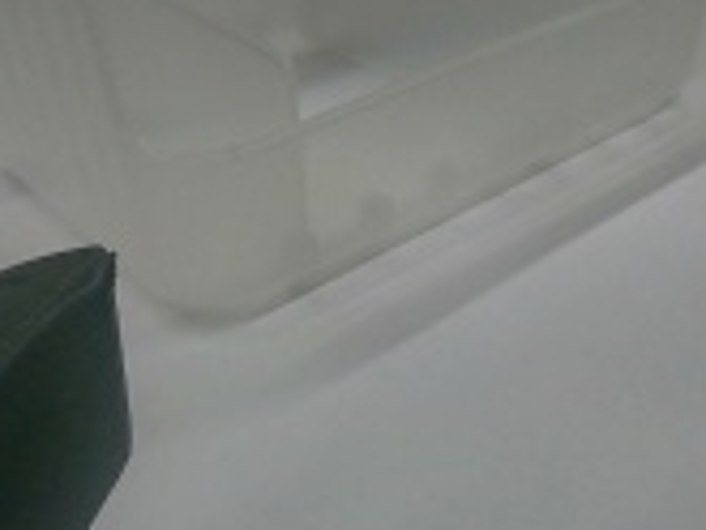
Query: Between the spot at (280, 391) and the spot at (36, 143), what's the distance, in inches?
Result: 3.9
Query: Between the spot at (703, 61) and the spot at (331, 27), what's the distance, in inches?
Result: 5.9
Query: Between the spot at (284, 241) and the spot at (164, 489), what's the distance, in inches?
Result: 2.7
